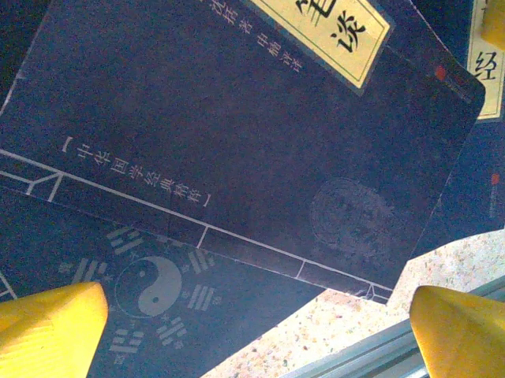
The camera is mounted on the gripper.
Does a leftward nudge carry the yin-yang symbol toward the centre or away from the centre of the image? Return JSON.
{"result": "away from the centre"}
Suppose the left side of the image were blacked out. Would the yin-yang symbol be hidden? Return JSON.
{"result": "yes"}
